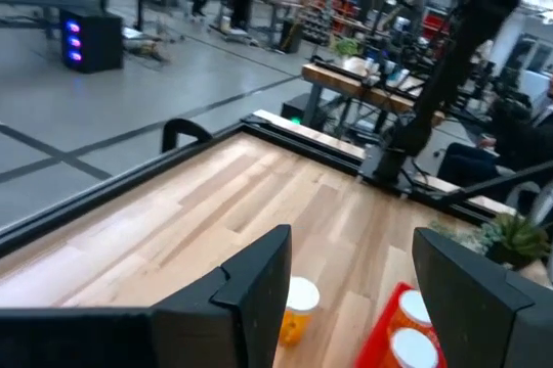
Decreasing the gripper's distance from the red basket at (376, 347) requires a lateral move to the right.
Shifting the white cap at (302, 300) onto where the red basket at (376, 347) is means going, along the camera's axes, 8 cm to the right, 6 cm down and 2 cm forward.
